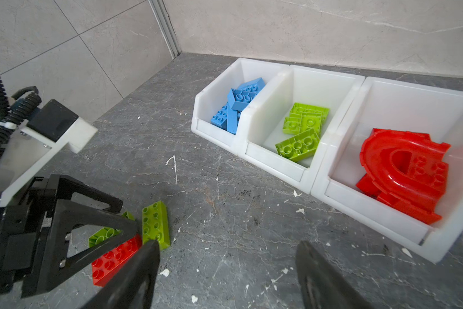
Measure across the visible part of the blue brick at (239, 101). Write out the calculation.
Physical span: about 4.1 cm
Edge pixels: (238, 111), (242, 90)
Span in pixels = sqrt((242 - 238)^2 + (111 - 90)^2) = 21 px
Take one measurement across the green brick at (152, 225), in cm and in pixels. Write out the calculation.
Physical span: about 3.7 cm
Edge pixels: (142, 227), (167, 224)
Span in pixels = sqrt((167 - 142)^2 + (227 - 224)^2) = 25 px
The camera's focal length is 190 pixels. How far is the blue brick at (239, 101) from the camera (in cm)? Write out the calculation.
Depth = focal length * physical span / span in pixels = 190 * 4.1 / 21 = 37.1 cm
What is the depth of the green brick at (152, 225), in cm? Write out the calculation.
Depth = focal length * physical span / span in pixels = 190 * 3.7 / 25 = 28.1 cm
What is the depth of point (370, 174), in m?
0.21
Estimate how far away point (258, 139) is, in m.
0.33
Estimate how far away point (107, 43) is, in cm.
60.6
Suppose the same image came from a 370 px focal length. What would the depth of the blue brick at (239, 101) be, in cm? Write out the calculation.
Depth = focal length * physical span / span in pixels = 370 * 4.1 / 21 = 72.2 cm
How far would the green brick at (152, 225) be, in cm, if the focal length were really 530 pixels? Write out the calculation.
Depth = focal length * physical span / span in pixels = 530 * 3.7 / 25 = 78.4 cm
